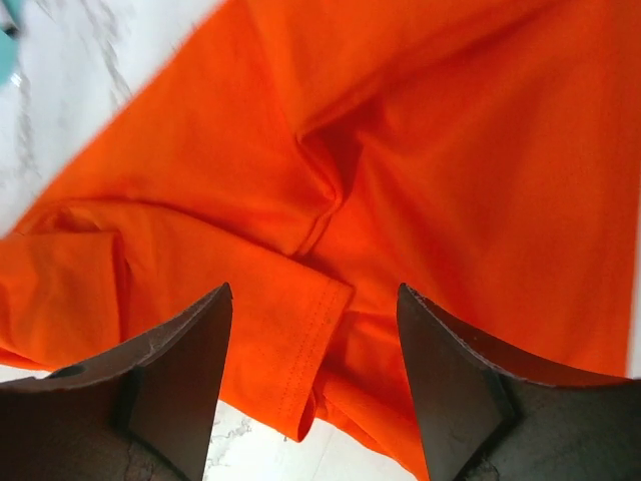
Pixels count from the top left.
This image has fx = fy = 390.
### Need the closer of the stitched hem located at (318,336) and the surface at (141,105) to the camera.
The stitched hem located at (318,336) sits closer.

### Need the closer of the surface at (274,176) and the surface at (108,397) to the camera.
The surface at (108,397) sits closer.

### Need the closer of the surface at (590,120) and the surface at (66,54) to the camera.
The surface at (590,120) sits closer.

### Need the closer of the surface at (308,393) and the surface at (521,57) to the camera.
The surface at (521,57) sits closer.

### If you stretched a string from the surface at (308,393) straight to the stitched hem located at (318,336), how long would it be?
They're about 1.3 inches apart.

